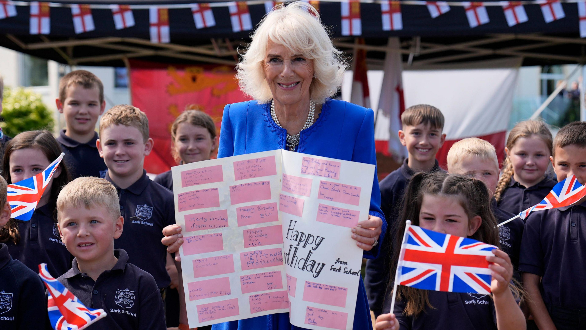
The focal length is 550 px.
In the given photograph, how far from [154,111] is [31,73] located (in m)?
15.4

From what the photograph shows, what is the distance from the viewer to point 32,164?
3158mm

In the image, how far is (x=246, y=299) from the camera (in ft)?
7.38

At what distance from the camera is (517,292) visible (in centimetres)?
232

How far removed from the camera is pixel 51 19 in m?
5.58

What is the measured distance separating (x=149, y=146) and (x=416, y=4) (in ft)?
10.4

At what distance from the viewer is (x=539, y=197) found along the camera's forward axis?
12.0 feet

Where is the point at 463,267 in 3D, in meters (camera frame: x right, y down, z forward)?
(0.63, 0.38, 2.02)

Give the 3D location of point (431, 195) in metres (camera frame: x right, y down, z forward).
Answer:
(0.62, 0.14, 2.43)

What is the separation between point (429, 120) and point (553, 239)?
50.7 inches

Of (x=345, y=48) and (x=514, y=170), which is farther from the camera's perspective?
(x=345, y=48)

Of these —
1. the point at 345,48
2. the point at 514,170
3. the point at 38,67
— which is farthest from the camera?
the point at 38,67

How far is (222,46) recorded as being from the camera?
7.55 meters

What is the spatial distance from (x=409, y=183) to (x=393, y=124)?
406 cm

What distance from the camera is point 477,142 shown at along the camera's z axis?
139 inches

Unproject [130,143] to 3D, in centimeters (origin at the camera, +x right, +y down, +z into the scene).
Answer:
(-101, -14, 339)

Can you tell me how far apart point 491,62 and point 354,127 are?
6535 mm

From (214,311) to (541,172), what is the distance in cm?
259

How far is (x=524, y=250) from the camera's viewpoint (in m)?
2.98

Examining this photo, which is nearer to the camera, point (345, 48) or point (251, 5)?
point (251, 5)

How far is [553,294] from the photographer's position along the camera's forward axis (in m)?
2.86

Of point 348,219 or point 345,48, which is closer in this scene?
point 348,219

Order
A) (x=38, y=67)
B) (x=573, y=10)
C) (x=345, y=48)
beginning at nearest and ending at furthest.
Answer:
1. (x=573, y=10)
2. (x=345, y=48)
3. (x=38, y=67)
